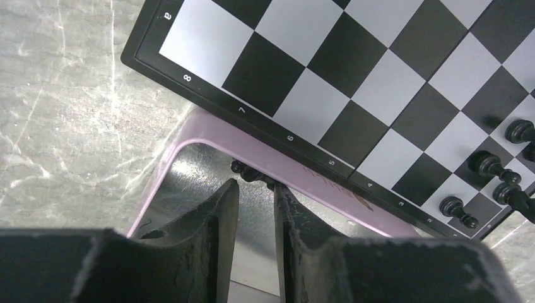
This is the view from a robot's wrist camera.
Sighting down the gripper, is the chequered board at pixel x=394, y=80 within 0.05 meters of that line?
No.
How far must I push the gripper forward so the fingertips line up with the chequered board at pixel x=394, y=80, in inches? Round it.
About 2 inches.
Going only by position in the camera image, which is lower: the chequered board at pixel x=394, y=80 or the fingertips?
The fingertips.
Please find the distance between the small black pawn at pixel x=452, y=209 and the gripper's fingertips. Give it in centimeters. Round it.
About 14 centimeters.
